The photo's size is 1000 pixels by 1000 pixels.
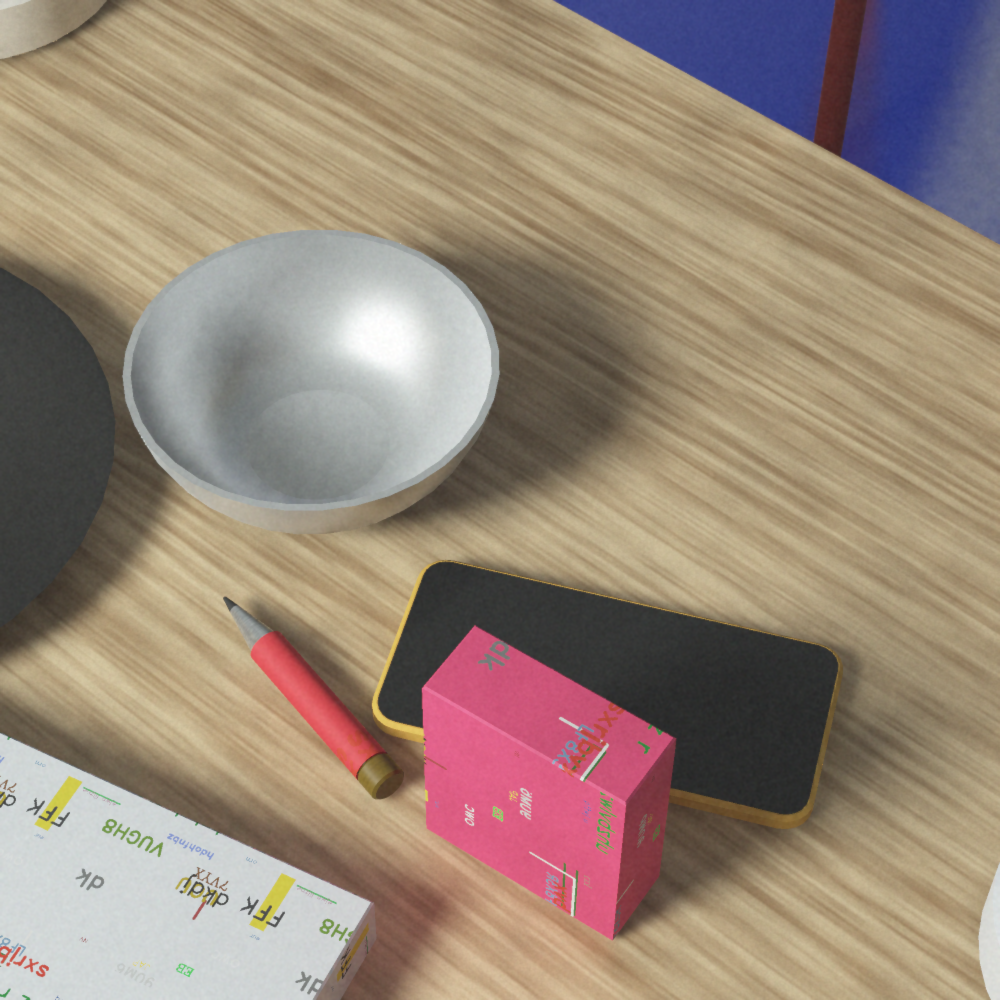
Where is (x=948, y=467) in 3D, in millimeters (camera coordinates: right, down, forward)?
(176, -13, 920)

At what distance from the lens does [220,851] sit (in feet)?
2.56

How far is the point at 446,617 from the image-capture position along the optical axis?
2.830ft

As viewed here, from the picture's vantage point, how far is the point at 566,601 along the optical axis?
0.87 m

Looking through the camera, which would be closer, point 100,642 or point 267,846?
point 267,846

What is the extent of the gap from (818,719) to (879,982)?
100 millimetres

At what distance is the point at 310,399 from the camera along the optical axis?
93.3 centimetres

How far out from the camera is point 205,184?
101.4 cm

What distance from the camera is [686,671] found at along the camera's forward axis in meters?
0.85

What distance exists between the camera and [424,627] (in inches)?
33.85

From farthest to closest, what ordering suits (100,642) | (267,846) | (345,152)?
(345,152)
(100,642)
(267,846)

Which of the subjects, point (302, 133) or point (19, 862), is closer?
point (19, 862)

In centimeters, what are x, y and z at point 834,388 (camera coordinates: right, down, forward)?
(13.5, -4.5, 94.5)

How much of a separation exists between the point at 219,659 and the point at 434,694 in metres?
0.14

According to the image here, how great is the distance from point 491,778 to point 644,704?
9.7 cm

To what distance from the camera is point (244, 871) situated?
2.544ft

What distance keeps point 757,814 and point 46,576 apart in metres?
0.27
